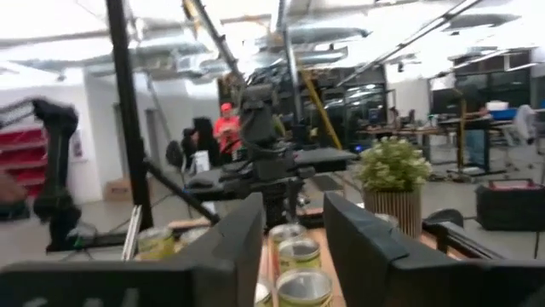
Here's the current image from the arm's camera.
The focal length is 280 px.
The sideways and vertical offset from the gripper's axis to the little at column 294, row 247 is 2.5 cm right and 22.9 cm down.
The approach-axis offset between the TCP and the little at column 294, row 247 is 25.7 cm.
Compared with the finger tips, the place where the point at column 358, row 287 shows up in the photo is lower.
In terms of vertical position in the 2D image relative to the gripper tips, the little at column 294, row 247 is further down.
